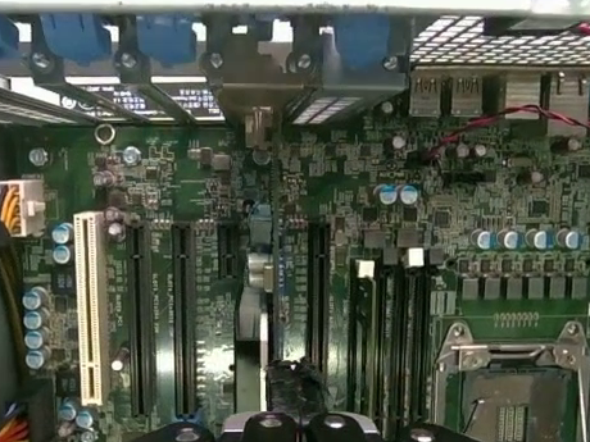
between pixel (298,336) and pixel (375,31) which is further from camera pixel (298,336)
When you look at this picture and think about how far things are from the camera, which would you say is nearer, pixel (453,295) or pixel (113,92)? pixel (113,92)
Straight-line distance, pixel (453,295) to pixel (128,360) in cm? 15 centimetres
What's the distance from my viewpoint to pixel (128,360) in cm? 23 centimetres
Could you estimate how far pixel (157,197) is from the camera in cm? 23 centimetres
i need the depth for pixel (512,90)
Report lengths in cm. 21 centimetres
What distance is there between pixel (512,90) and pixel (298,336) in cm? 14 centimetres
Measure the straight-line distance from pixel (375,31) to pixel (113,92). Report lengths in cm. 8 centimetres
